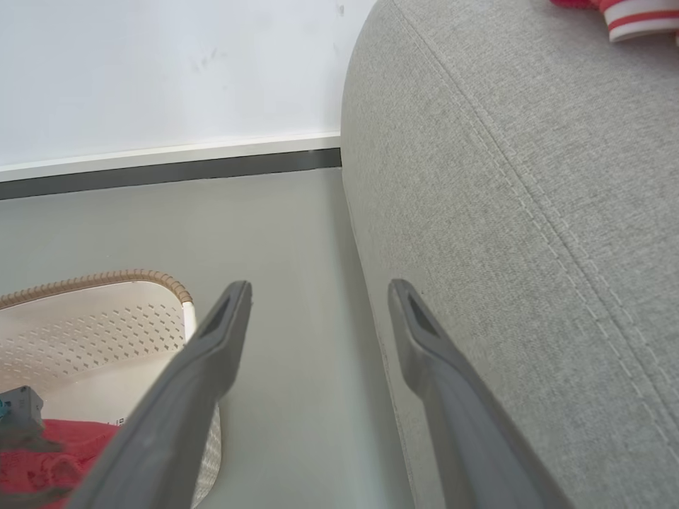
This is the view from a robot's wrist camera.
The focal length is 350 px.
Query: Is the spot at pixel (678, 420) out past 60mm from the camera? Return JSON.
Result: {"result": true}
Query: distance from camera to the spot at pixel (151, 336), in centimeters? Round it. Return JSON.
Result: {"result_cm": 37}
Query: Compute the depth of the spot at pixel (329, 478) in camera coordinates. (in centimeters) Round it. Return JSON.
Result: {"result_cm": 33}
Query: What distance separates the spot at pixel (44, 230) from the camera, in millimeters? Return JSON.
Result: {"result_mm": 559}
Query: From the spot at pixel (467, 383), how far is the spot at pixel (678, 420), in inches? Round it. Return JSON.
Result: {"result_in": 3}
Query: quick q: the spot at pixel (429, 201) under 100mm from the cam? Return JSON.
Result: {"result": false}
